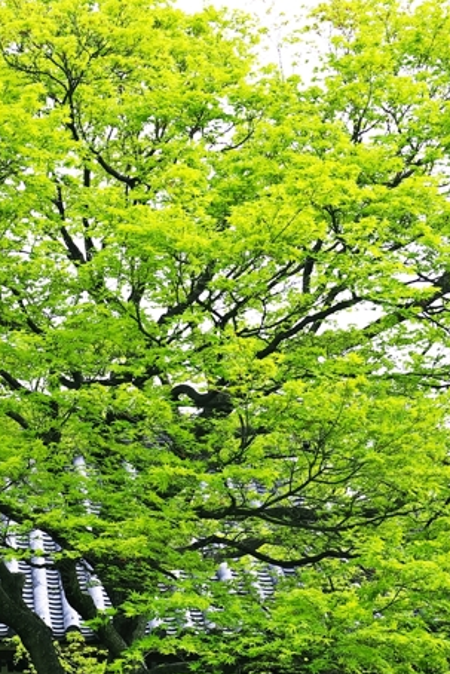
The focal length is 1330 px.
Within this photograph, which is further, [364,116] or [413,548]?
[364,116]

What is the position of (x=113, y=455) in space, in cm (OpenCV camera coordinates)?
(-71, 75, 842)

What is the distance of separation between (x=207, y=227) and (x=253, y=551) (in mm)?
2437

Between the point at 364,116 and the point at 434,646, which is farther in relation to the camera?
the point at 364,116

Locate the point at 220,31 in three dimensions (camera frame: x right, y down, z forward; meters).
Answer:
(-0.04, -2.17, 9.88)

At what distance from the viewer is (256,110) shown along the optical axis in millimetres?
9166

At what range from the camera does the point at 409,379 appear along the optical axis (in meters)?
8.37

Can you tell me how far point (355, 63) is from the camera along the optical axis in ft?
30.3

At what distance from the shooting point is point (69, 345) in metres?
8.07

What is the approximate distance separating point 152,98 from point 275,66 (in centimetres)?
136

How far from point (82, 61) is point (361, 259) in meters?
2.48

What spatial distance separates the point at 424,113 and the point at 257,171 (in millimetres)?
1194

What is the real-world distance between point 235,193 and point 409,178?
1.09 meters

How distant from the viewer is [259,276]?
8485mm

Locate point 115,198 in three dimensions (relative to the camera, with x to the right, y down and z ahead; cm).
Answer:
(-72, -90, 884)

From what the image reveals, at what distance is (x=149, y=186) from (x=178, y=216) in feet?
3.13

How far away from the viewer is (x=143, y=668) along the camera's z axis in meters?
9.37

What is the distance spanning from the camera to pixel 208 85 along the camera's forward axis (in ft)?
29.8

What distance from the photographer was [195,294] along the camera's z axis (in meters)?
8.55

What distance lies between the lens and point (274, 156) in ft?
28.9
